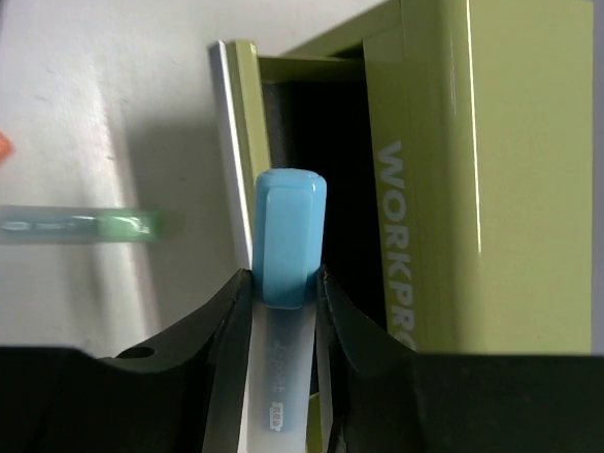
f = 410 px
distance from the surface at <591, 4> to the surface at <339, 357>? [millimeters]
289 millimeters
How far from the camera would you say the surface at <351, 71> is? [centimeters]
25.8 centimeters
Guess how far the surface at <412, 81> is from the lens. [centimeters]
20.4 centimeters
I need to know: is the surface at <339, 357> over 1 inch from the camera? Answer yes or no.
yes
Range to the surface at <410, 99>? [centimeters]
20.7 centimeters
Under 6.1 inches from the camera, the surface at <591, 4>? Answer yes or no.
no
